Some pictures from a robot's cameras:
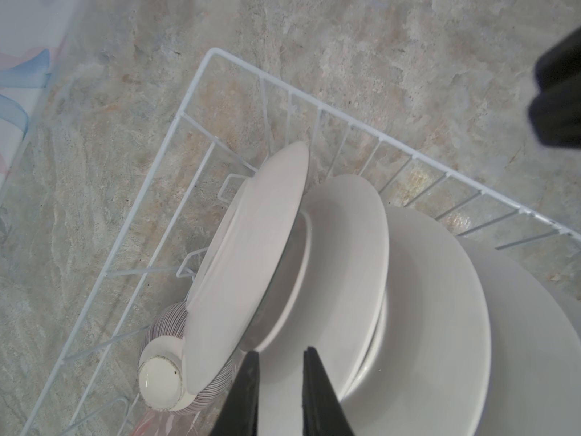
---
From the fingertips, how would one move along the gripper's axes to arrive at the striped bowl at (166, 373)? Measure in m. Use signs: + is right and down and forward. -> [-0.103, 0.136, 0.089]
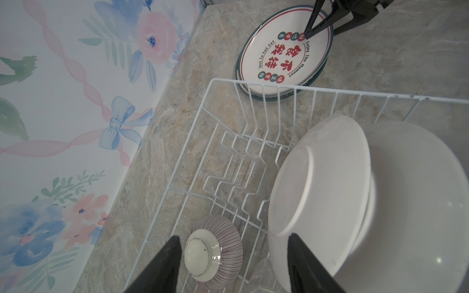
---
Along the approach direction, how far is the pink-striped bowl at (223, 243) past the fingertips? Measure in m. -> 0.112
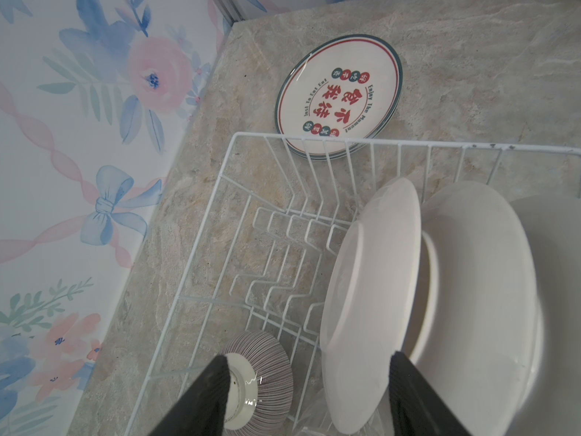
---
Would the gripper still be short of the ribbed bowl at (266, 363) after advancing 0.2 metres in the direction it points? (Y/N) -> N
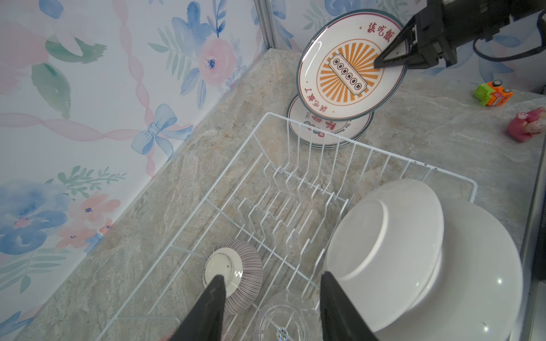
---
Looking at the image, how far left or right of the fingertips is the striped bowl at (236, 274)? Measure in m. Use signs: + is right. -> -0.048
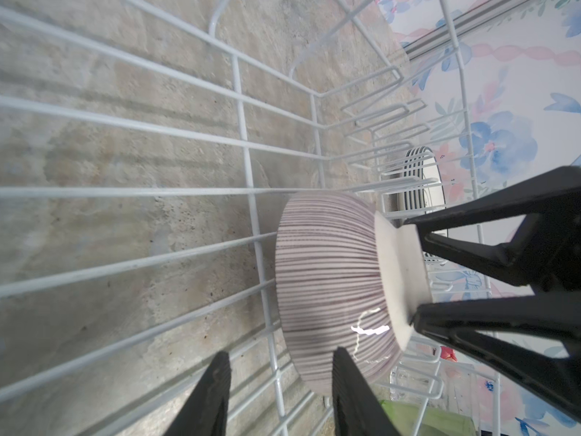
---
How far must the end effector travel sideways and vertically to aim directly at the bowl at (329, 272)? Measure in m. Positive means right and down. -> [0.024, -0.022]
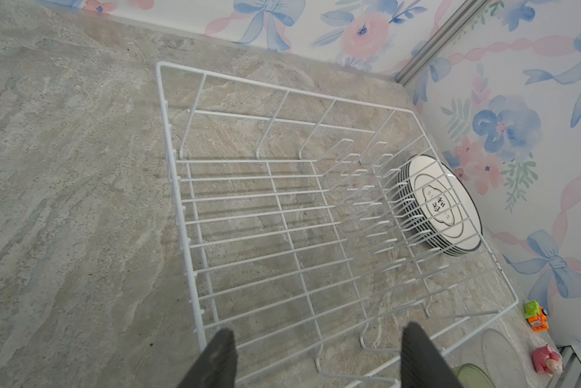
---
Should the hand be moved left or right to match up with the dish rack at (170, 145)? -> left
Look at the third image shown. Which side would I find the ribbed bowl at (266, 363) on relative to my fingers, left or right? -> left
